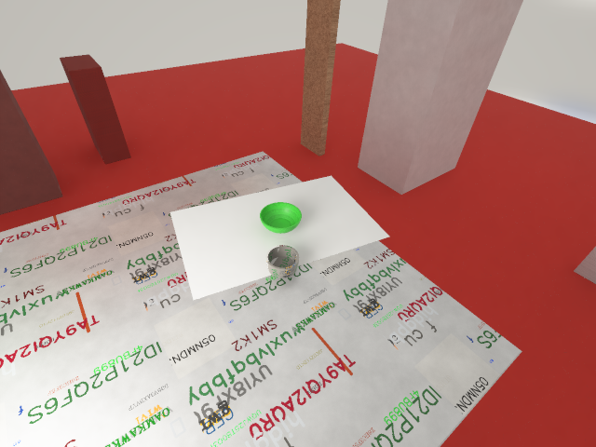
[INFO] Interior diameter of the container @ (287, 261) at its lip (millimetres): 66
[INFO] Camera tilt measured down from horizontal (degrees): 41
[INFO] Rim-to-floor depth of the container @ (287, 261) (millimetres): 31
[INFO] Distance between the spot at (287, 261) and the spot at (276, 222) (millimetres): 143
